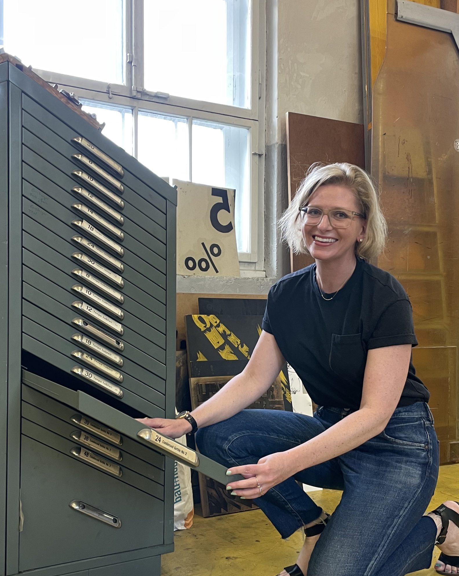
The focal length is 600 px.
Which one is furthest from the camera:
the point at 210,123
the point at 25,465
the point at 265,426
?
the point at 210,123

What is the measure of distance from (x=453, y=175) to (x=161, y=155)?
5.07 ft

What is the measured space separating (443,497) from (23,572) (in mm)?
1675

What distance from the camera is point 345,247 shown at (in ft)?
5.17

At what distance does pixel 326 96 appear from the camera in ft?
9.86

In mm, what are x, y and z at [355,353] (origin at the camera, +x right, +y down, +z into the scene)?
(319, 168, 1525)

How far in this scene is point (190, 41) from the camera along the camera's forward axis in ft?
9.08

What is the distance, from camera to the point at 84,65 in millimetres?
2504

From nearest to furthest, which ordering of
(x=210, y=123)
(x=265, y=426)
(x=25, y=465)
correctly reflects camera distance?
(x=25, y=465), (x=265, y=426), (x=210, y=123)

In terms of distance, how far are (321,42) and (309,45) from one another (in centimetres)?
7

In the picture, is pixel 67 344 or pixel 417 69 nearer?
pixel 67 344

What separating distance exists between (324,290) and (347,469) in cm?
47

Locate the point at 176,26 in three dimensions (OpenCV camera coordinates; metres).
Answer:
(-0.24, -1.17, 2.73)

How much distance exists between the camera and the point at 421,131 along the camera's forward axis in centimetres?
306

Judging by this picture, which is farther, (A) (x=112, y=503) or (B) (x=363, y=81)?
(B) (x=363, y=81)

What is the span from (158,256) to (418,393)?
2.52ft

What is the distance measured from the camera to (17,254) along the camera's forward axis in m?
1.35

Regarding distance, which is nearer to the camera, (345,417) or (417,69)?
(345,417)

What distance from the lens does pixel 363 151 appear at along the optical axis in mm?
3016

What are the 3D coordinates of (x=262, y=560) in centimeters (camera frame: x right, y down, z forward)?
(10, 80, 173)

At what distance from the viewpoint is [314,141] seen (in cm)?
285

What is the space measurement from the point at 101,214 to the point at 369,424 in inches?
32.2

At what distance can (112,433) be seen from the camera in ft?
4.91
